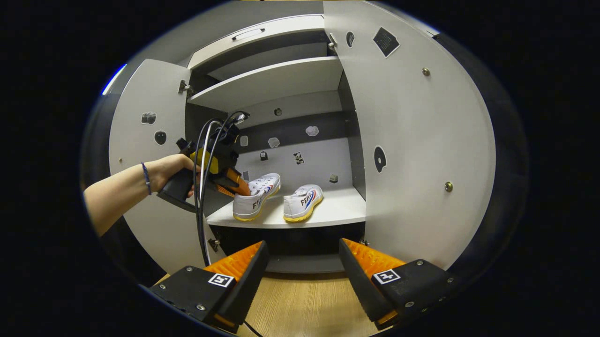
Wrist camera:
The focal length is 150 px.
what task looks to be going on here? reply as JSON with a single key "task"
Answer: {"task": "handling a pair of shoes on a cabinet shelf with a hand-held gripper"}
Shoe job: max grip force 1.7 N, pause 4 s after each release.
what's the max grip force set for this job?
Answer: 1.7 N
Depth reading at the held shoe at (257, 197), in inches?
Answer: I'd say 14.0 in.
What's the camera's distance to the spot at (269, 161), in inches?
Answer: Maybe 24.3 in.
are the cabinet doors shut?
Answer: No, the cabinet doors are open.
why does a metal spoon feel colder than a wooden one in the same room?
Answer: Metal conducts heat away from your hand faster than wood does.
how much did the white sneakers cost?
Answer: Can't tell from the photo.
